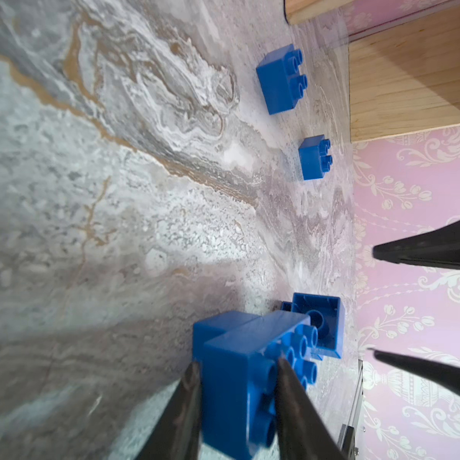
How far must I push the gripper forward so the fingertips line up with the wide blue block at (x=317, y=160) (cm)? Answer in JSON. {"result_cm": 18.7}
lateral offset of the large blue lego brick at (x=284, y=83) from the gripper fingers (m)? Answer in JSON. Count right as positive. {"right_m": 0.031}
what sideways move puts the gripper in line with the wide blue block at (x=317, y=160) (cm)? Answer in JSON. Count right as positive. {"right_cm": 7.5}
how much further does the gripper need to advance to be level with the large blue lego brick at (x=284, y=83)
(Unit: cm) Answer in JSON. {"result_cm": 13.5}
